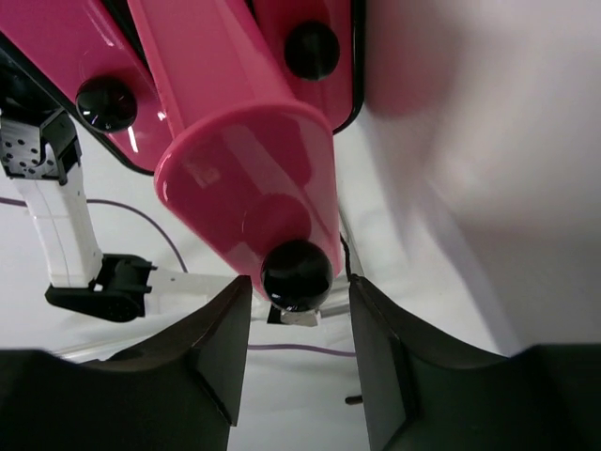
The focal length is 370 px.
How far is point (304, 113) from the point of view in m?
0.095

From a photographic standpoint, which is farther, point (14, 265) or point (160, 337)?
point (14, 265)

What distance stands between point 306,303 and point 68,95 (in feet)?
0.598

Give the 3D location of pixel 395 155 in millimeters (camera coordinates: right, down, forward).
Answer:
(50, -42, 208)

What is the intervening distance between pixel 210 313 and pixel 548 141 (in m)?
0.090

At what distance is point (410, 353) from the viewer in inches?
2.77

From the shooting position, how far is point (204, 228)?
11.9cm

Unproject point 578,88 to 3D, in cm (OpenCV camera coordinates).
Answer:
(4.8, -2.5, 6.4)

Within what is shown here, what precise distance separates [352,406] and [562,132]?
5.101ft

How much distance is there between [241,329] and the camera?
4.64 inches

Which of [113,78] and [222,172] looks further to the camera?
[113,78]

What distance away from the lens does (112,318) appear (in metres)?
0.551

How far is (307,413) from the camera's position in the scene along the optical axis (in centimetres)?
144.6

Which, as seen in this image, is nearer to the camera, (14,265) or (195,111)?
(195,111)

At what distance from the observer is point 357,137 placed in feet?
1.075

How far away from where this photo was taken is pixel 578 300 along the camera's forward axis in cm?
7.8

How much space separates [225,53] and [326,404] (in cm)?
151.2
